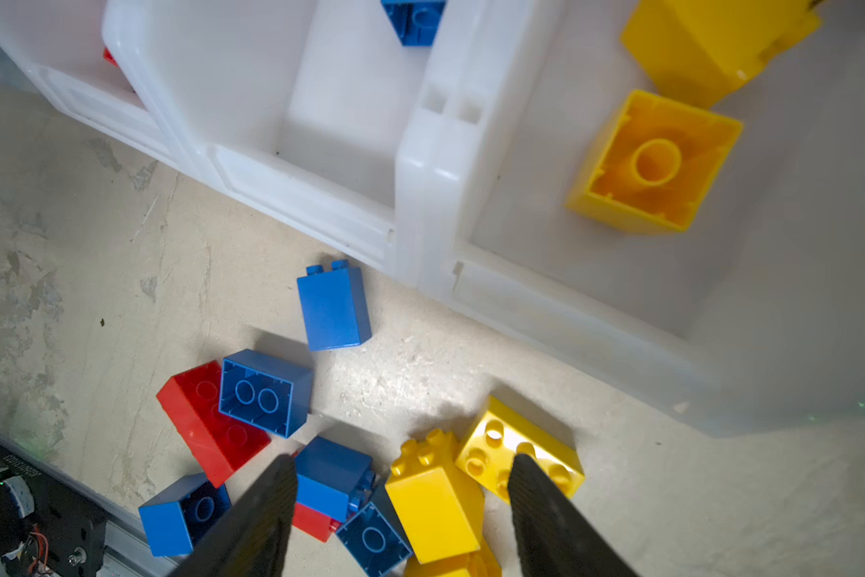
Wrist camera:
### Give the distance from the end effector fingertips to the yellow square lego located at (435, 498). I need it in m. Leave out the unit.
0.069

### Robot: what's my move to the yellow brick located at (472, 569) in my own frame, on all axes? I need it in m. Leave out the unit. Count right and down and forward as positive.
[0.034, 0.093, 0.021]

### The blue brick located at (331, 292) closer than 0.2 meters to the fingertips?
Yes.

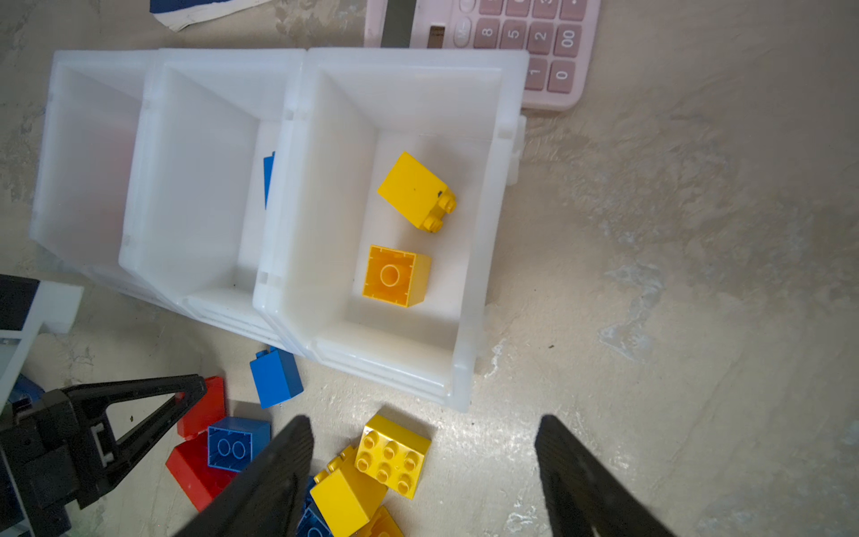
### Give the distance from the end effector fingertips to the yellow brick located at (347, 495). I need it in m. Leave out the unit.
0.164

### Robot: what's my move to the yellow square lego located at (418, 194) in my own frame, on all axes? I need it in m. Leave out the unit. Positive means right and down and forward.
[-0.001, -0.037, 0.131]

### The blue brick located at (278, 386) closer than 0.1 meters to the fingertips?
No.

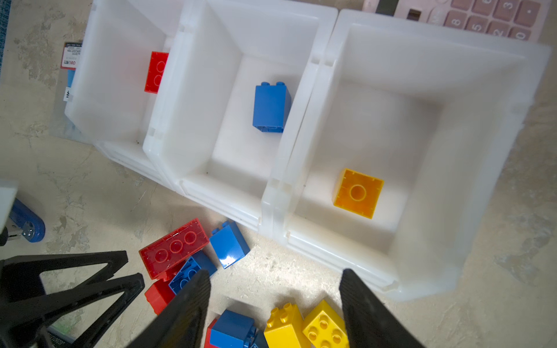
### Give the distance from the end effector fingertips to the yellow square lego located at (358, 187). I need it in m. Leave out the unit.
0.107

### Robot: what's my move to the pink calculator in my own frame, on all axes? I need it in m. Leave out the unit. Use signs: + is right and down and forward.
[0.186, -0.123, 0.138]

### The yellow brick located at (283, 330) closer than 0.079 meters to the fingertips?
No.

